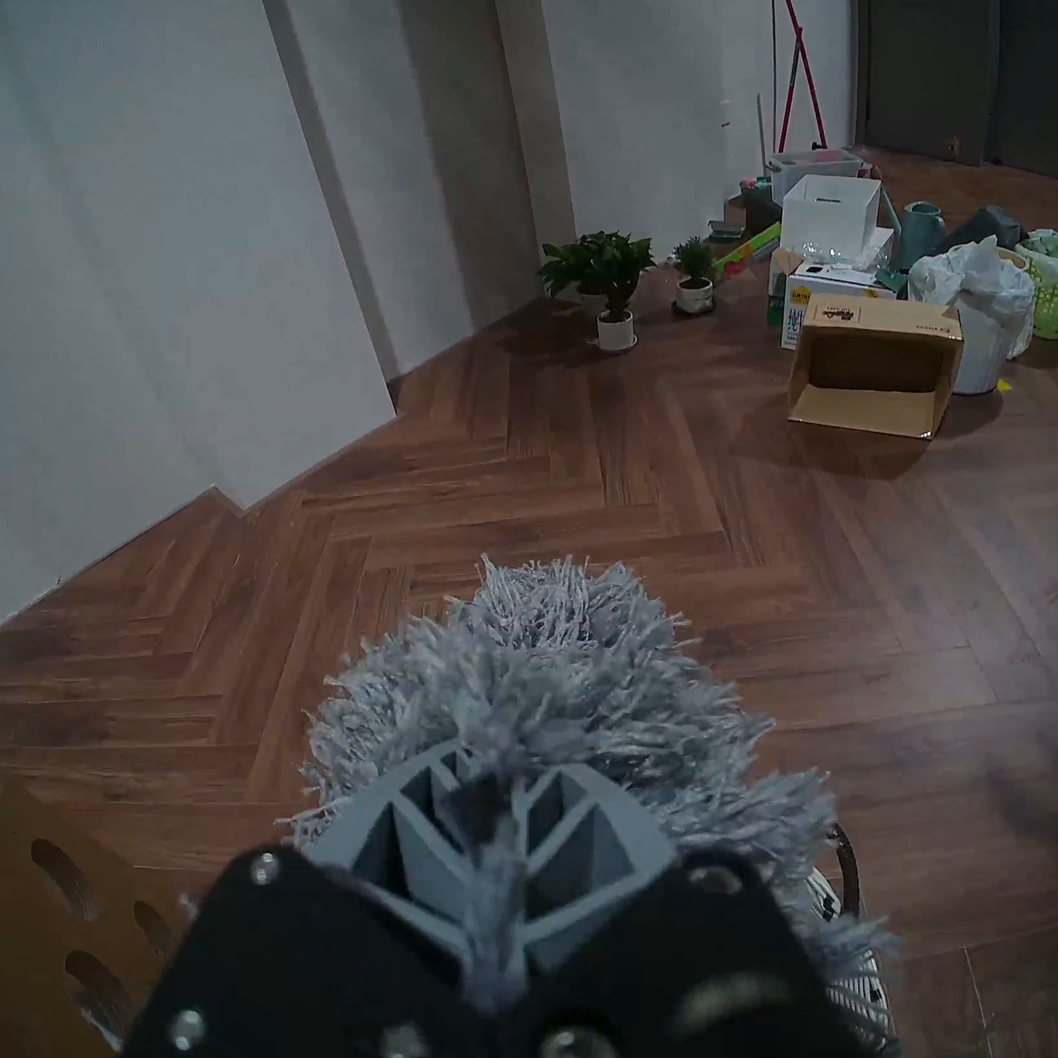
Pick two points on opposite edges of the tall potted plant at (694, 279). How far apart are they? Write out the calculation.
Actual span ≈ 21.9 cm
Opposite edges: (693, 237), (696, 313)
Span in pixels = sqrt((696 - 693)^2 + (313 - 237)^2) = 76 px
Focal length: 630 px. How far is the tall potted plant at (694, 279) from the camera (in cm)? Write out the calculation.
Distance from the camera = focal length * actual span / span in pixels = 630 * 21.9 / 76 = 181.5 cm
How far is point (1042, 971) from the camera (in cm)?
57.7
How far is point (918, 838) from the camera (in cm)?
73.1
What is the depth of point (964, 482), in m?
1.15
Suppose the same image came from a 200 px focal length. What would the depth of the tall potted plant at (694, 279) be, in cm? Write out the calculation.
Distance from the camera = focal length * actual span / span in pixels = 200 * 21.9 / 76 = 57.6 cm
